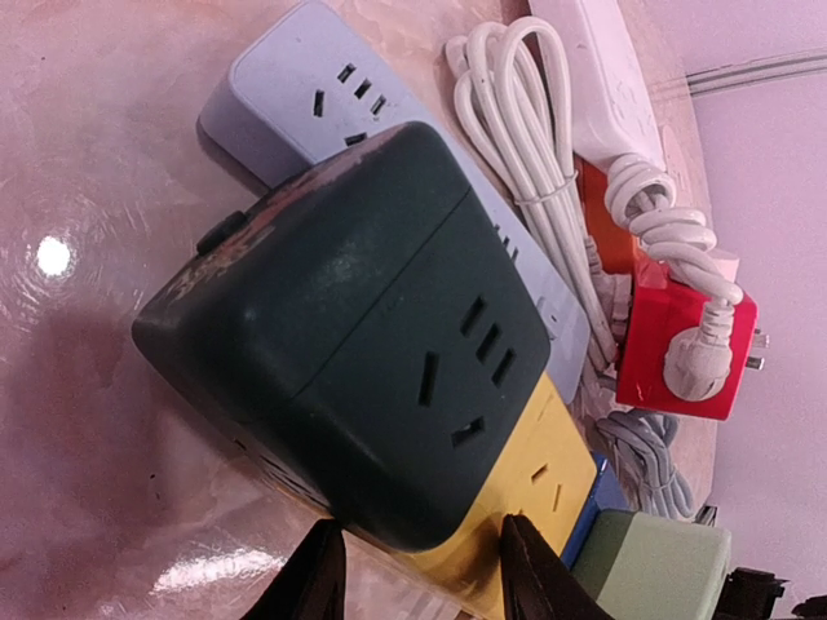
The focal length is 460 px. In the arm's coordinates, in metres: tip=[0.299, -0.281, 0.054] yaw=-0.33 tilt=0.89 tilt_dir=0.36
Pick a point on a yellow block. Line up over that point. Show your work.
Yellow block: pixel (540, 478)
Spot straight below the gripper: (420, 536)
Error right in the image ≈ 0.030 m
Error up in the image ≈ 0.009 m
Image right, in the arm's axes = (cos(yaw), sin(yaw)) = (cos(-0.33), sin(-0.33)) = (0.946, -0.324)
Image up, in the arm's axes = (-sin(yaw), cos(yaw)) = (0.324, 0.946)
Move = error right × image right + error up × image up = 0.030 × (0.946, -0.324) + 0.009 × (0.324, 0.946) = (0.031, -0.001) m
Goal = tip + move = (0.299, -0.281) + (0.031, -0.001) = (0.330, -0.282) m
Length of the move = √(0.031² + (-0.001)²) = 0.031 m
Lined up before the move (within 0.02 m)? 0.031 ≥ 0.02, so no
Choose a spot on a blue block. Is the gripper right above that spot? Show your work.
Blue block: pixel (607, 496)
Spot straight below the gripper: (420, 536)
Error right in the image ≈ 0.071 m
Error up in the image ≈ -0.010 m, ignoring height (the point only appears above the landing spot because of the viewpoint)
Image right, in the arm's axes = (cos(yaw), sin(yaw)) = (cos(-0.33), sin(-0.33)) = (0.946, -0.324)
Image up, in the arm's axes = (-sin(yaw), cos(yaw)) = (0.324, 0.946)
Move = error right × image right + error up × image up = 0.071 × (0.946, -0.324) + (-0.010) × (0.324, 0.946) = (0.064, -0.032) m
Goal = tip + move = (0.299, -0.281) + (0.064, -0.032) = (0.363, -0.313) m
Length of the move = √(0.064² + (-0.032)²) = 0.072 m
Lined up (within 0.02 m)? 0.072 ≥ 0.02, so no
